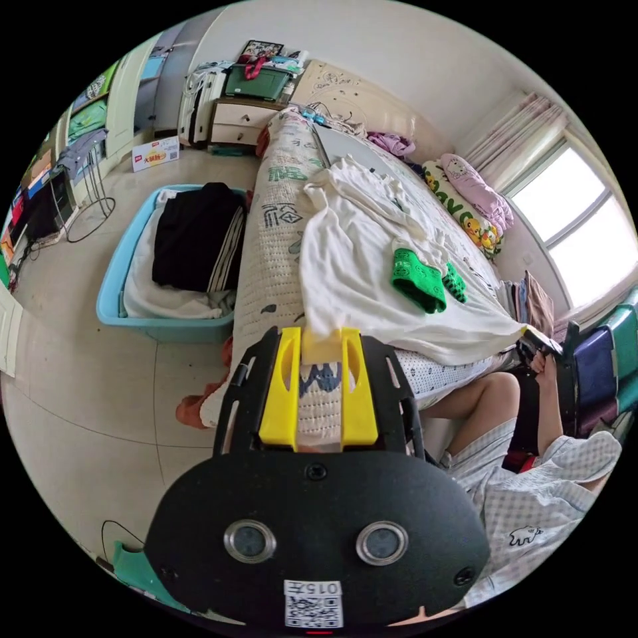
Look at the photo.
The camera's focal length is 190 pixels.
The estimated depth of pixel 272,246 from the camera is 29 cm.
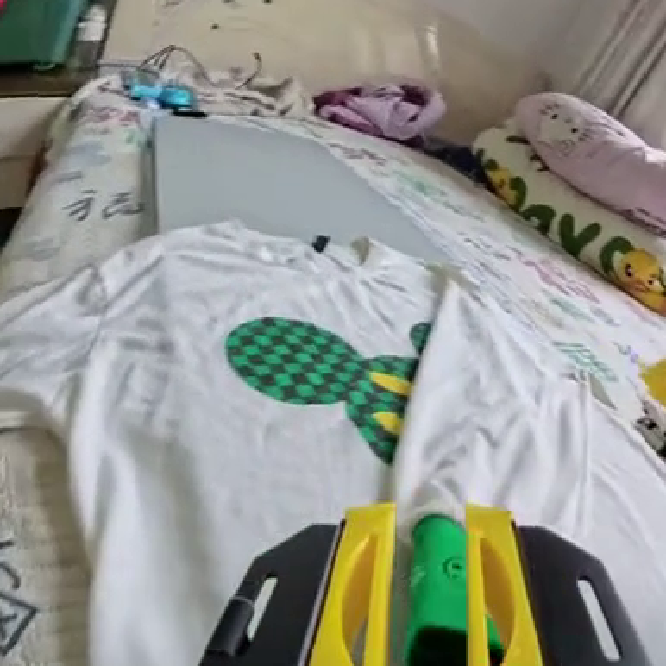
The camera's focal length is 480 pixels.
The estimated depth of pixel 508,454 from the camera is 42 cm.
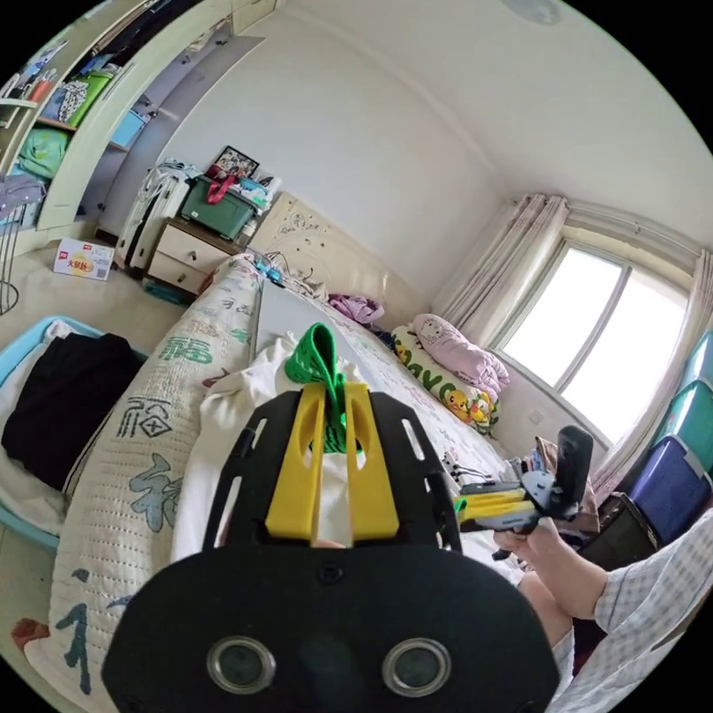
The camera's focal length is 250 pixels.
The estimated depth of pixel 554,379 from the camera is 197 cm.
